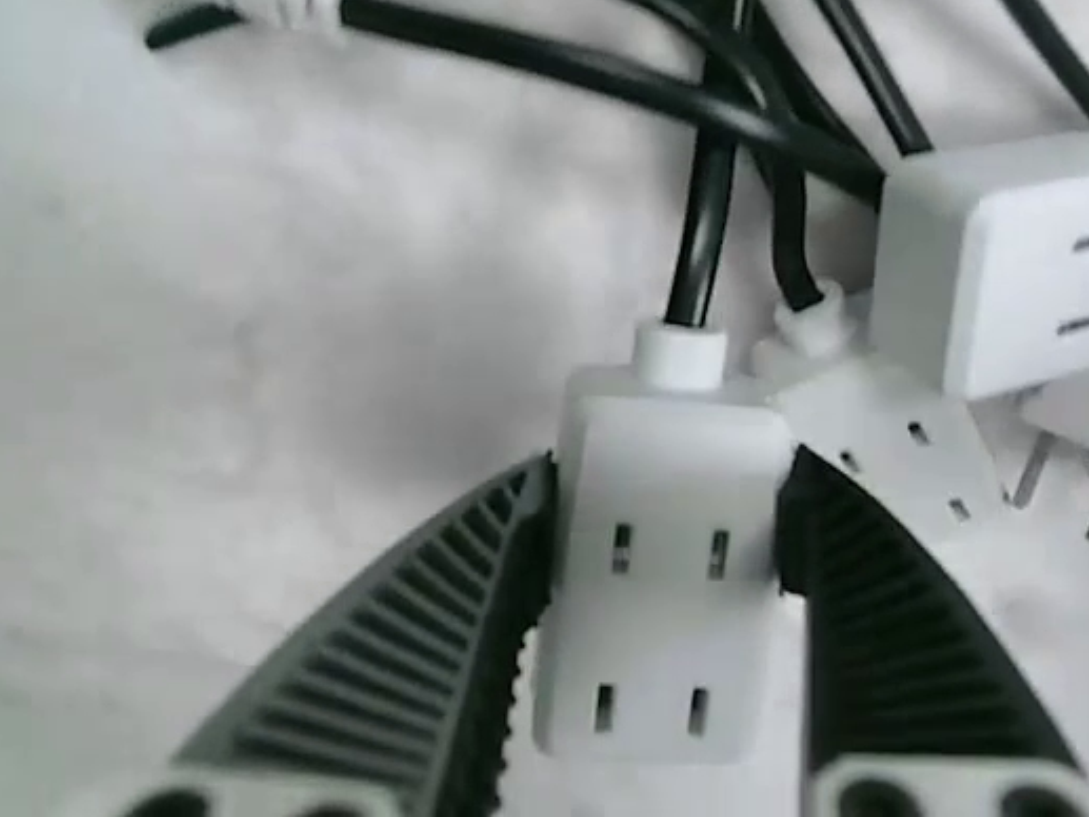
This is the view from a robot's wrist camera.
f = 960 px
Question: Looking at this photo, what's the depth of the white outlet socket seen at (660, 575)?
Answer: That's 12.1 cm.

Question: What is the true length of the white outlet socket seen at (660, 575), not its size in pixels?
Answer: Somewhere around 5.7 cm.

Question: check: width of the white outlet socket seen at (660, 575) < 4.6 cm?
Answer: Yes.

